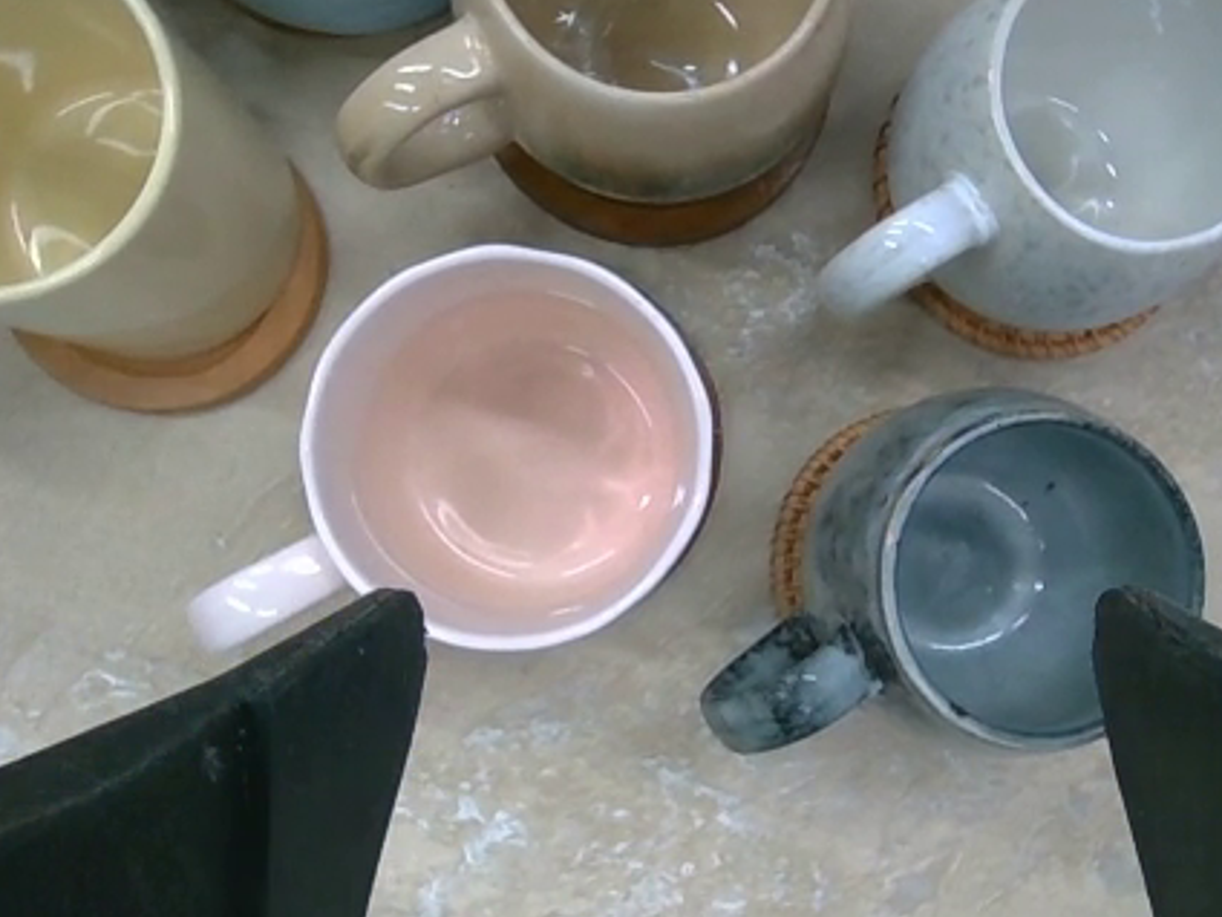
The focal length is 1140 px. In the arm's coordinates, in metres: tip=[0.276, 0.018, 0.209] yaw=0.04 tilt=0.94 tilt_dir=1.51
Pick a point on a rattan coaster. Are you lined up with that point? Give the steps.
Rattan coaster: at (174, 384)
Going straight down, the gripper lands at: (680, 567)
Error right in the image ≈ -0.144 m
Error up in the image ≈ 0.053 m
Image right, in the arm's axes = (cos(yaw), sin(yaw)) = (cos(0.04), sin(0.04)) = (0.999, 0.040)
Image up, in the arm's axes = (-sin(yaw), cos(yaw)) = (-0.040, 0.999)
Move = error right × image right + error up × image up = -0.144 × (0.999, 0.040) + 0.053 × (-0.040, 0.999) = (-0.146, 0.047) m
Goal = tip + move = (0.276, 0.018) + (-0.146, 0.047) = (0.130, 0.065) m
Length of the move = √((-0.146)² + 0.047²) = 0.153 m
Lined up (within 0.02 m)? 0.153 ≥ 0.02, so no
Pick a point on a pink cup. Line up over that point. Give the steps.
Pink cup: at (505, 442)
Going straight down, the gripper lands at: (680, 567)
Error right in the image ≈ -0.051 m
Error up in the image ≈ 0.036 m
Image right, in the arm's axes = (cos(yaw), sin(yaw)) = (cos(0.04), sin(0.04)) = (0.999, 0.040)
Image up, in the arm's axes = (-sin(yaw), cos(yaw)) = (-0.040, 0.999)
Move = error right × image right + error up × image up = -0.051 × (0.999, 0.040) + 0.036 × (-0.040, 0.999) = (-0.052, 0.034) m
Goal = tip + move = (0.276, 0.018) + (-0.052, 0.034) = (0.224, 0.052) m
Length of the move = √((-0.052)² + 0.034²) = 0.062 m
Lined up before the move (within 0.02 m)? 0.062 ≥ 0.02, so no
